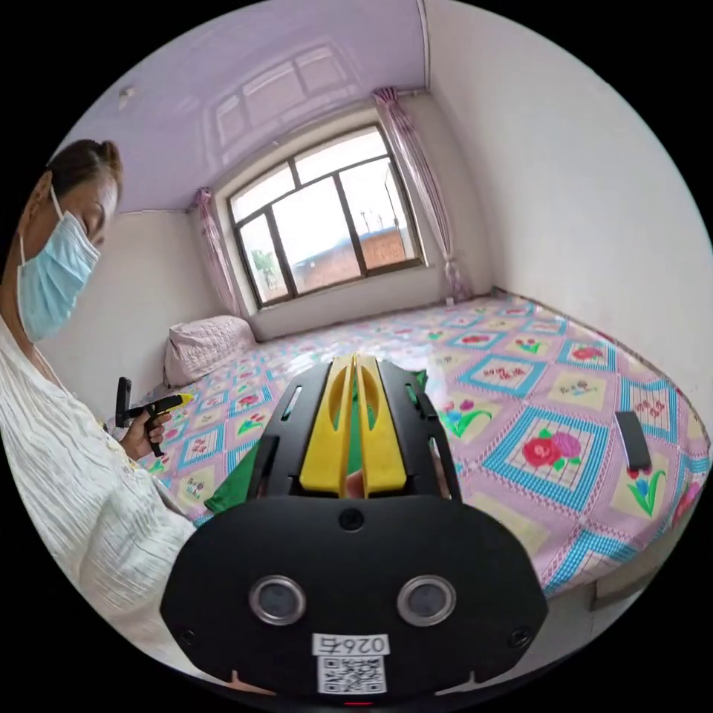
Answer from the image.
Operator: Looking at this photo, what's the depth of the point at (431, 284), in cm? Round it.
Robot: 197 centimeters
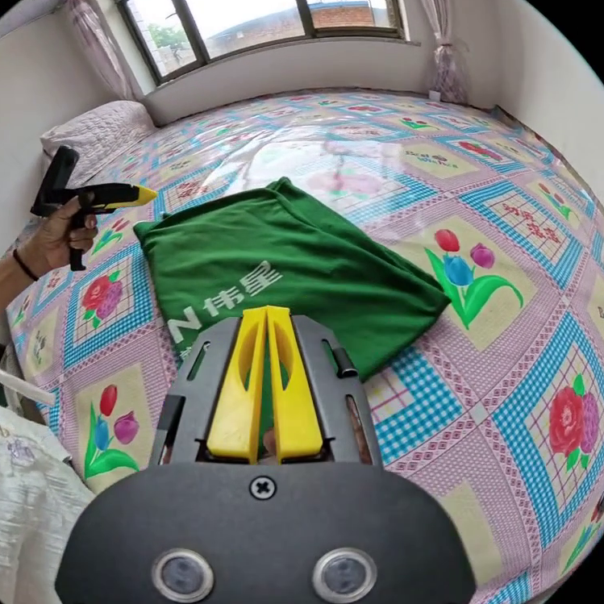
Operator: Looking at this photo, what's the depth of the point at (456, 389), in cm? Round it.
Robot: 20 centimeters
